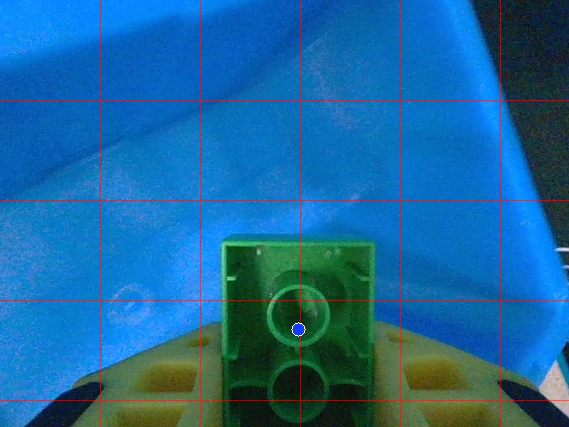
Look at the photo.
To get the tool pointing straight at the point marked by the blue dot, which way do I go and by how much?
0.0 inches to the right / 0.6 inches up.
